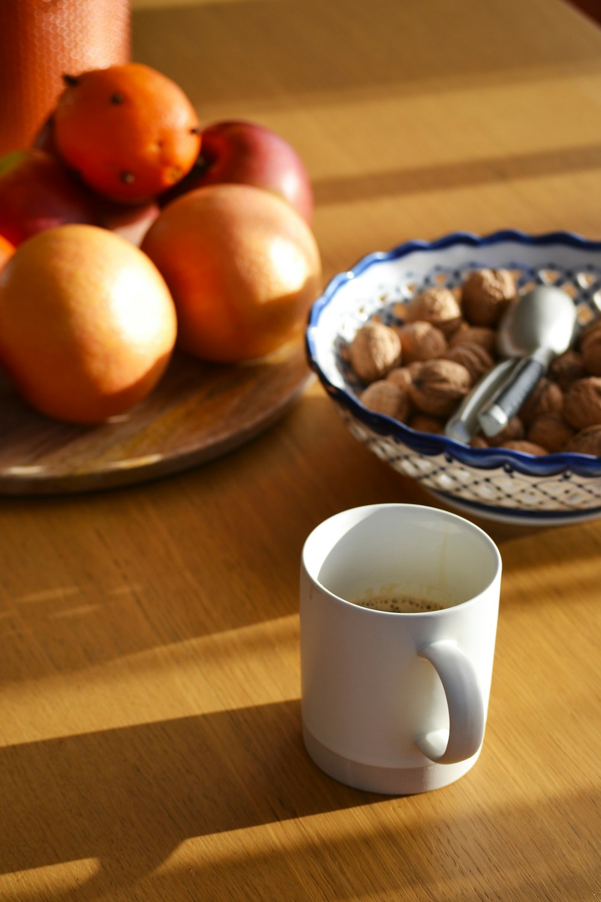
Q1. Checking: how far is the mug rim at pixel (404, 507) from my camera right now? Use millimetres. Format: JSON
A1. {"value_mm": 627}

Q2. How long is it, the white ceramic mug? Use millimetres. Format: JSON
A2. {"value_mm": 112}

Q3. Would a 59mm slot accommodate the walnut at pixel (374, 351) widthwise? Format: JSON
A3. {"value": true}

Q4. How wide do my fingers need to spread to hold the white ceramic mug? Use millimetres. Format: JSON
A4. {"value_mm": 75}

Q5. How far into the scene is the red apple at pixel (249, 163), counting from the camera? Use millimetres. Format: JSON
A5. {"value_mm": 906}

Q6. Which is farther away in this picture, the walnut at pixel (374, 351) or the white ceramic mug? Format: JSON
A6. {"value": "walnut"}

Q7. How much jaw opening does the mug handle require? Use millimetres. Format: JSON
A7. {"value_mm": 28}

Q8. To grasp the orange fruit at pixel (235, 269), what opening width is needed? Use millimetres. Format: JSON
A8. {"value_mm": 94}

